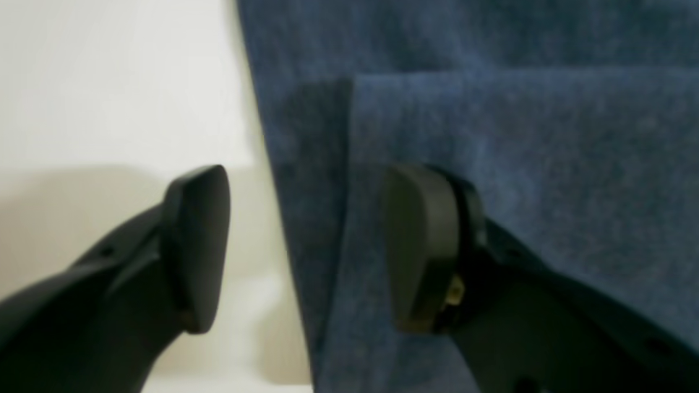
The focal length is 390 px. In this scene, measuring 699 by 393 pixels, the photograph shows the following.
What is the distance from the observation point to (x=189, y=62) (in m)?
0.14

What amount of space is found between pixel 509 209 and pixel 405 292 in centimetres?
5.5

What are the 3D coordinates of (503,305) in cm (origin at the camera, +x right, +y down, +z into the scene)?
(2.9, 2.1, 7.7)

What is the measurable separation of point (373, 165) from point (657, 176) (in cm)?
9.6

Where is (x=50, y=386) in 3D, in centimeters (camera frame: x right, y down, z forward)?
(-4.6, 3.0, 5.6)

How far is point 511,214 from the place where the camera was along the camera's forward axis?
0.13 metres

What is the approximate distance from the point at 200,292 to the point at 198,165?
0.07 meters

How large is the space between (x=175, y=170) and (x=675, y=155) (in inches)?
6.90

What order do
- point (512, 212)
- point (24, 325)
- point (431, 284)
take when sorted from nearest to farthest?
point (24, 325) < point (431, 284) < point (512, 212)

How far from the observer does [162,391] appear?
16.1 cm

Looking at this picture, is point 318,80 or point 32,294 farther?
point 318,80

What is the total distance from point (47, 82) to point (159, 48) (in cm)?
4.9

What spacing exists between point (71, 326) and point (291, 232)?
0.285 ft

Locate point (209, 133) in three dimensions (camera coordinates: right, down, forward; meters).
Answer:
(-0.052, -0.024, 0.144)

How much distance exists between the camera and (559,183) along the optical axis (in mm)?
128

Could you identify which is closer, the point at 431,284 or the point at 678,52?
the point at 431,284

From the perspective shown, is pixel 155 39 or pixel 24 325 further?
pixel 155 39

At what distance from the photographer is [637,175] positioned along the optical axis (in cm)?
13.7

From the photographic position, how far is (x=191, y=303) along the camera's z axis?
8.7 centimetres

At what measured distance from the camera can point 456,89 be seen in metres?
0.13

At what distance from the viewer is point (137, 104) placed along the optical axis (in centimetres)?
14.4

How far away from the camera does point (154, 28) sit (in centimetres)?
14.0

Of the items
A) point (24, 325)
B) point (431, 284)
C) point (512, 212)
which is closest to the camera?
point (24, 325)
